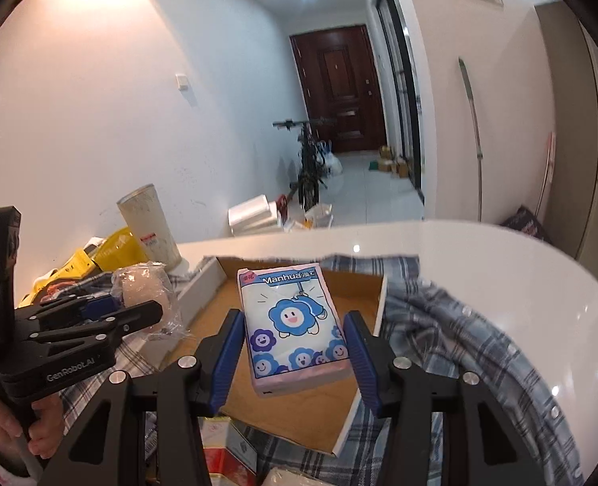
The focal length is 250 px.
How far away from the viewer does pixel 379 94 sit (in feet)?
10.42

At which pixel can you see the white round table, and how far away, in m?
(492, 257), 0.297 m

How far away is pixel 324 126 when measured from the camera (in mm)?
3677

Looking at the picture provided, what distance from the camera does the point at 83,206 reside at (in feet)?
1.88

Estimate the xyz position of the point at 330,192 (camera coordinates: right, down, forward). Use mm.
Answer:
(337, -541, 2604)

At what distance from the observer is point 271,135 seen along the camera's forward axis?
7.135 feet

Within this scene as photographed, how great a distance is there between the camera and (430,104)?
1.08 metres

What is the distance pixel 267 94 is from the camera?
2.11 meters

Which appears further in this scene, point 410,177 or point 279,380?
point 410,177

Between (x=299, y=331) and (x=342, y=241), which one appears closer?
(x=299, y=331)

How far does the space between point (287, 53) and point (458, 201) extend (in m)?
3.14

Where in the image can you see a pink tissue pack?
(293, 325)

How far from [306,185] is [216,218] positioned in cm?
80.6

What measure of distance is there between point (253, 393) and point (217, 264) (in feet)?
0.64

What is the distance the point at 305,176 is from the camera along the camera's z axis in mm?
1866

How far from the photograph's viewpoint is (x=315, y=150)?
2.35 meters

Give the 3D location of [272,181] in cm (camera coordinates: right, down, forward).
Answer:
(-24.2, -56.0, 218.8)

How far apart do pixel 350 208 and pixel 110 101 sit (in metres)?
1.99

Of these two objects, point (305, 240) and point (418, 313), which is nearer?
point (418, 313)
